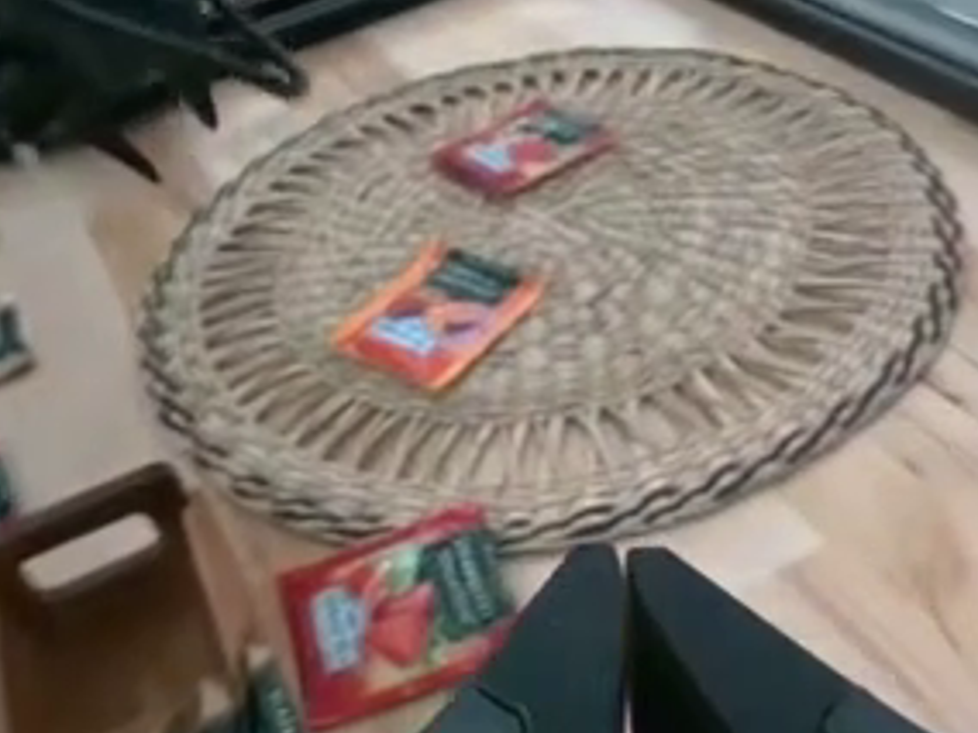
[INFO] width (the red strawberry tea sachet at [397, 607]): 7.1 centimetres
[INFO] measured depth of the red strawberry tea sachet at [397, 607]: 36.9 centimetres
